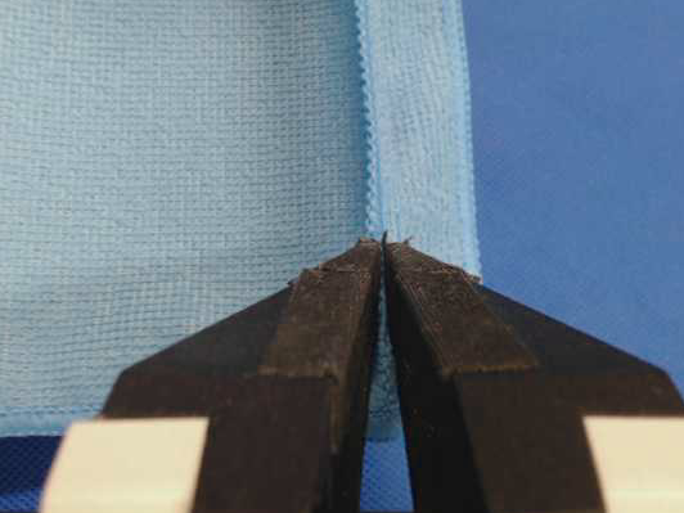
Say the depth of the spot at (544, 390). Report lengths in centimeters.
8.0 cm.
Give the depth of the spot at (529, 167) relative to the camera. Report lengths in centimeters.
20.3 cm.
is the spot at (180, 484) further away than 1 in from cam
Yes.
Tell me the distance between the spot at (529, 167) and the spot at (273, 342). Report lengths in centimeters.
12.6 cm.
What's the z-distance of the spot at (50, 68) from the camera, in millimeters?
188 mm.
